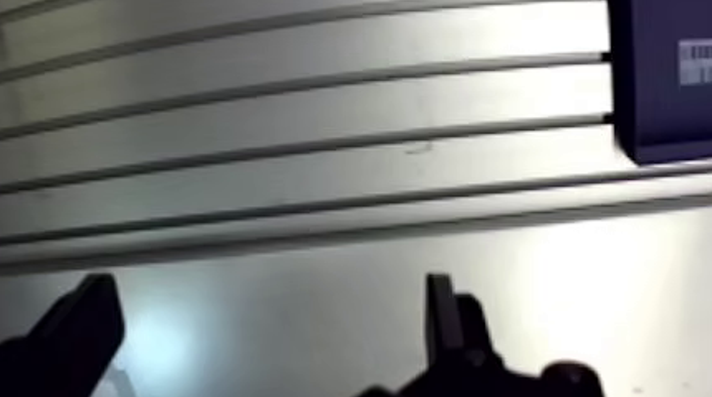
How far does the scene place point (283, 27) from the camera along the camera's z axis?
0.461 metres

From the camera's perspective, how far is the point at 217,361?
21.95 inches

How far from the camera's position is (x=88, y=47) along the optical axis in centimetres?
46.8

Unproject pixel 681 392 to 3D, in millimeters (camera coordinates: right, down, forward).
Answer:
(328, 196, 559)

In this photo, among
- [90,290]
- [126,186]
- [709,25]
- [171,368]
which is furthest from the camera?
[171,368]

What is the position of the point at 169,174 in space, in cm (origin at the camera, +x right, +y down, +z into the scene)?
(-15.2, -2.0, 50.5)

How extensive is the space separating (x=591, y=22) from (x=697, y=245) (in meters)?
0.221

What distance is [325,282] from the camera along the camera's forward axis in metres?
0.522

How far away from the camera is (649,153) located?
452 mm

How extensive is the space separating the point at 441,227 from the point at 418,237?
0.069 feet

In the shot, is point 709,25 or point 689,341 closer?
point 709,25

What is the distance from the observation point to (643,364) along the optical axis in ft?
1.796

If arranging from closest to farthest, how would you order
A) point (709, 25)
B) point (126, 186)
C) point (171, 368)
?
point (709, 25), point (126, 186), point (171, 368)

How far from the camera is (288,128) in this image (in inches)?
19.18

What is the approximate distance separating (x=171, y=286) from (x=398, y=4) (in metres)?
0.300

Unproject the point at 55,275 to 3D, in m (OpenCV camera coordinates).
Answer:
(-0.275, 0.069, 0.531)

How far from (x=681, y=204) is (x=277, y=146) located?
0.341 m

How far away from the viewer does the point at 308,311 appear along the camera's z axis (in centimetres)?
53.3

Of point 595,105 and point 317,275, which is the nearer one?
point 595,105

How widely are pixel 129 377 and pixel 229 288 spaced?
15.5cm

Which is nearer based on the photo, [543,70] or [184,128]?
[543,70]

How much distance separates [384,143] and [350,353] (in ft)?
0.620

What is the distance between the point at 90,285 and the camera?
6.12 inches
